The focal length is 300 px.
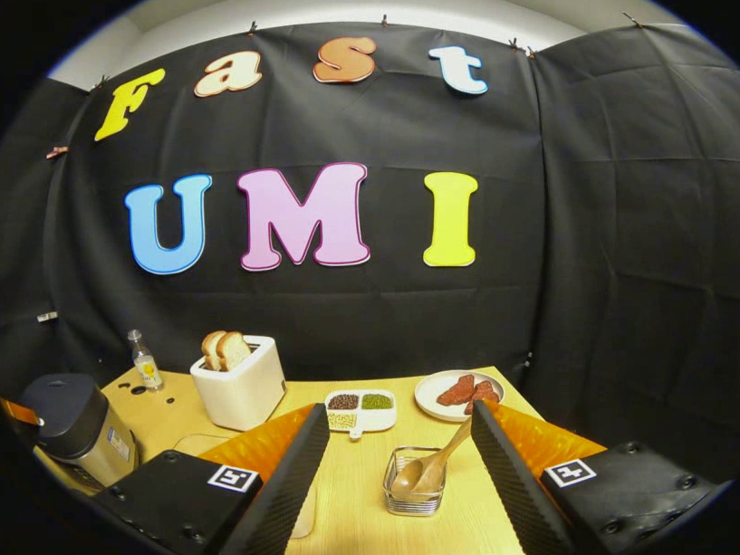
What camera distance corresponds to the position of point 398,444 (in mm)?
449

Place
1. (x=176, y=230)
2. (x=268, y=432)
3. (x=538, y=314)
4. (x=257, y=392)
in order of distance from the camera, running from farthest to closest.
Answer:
(x=538, y=314), (x=176, y=230), (x=257, y=392), (x=268, y=432)

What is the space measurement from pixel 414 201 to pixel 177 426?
0.896 m

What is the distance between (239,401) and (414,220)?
2.184ft

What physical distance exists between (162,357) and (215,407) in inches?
18.97

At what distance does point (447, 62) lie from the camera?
0.752 m

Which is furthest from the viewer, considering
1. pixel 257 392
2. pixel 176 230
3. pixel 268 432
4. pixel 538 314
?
pixel 538 314

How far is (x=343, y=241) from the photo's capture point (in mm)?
770

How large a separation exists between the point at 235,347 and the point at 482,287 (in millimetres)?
709

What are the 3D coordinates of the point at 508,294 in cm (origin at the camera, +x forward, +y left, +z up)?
(86.3, -44.9, -6.4)

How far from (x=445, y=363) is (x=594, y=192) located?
2.625ft

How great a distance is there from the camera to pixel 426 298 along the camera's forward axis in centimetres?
82.5

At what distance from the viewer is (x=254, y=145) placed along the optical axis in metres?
0.708

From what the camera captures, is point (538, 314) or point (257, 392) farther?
point (538, 314)

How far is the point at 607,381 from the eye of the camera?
599 mm

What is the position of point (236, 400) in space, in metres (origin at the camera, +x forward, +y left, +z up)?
(0.456, 0.255, -0.259)

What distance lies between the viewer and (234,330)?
768mm

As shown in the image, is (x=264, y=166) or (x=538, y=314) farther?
(x=538, y=314)

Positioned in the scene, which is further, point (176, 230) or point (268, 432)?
point (176, 230)

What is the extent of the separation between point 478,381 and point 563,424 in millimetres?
505

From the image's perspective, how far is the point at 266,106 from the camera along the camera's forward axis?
0.692 m

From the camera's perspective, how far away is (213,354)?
0.480 meters

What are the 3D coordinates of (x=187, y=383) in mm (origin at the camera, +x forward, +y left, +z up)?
(643, 523, -332)
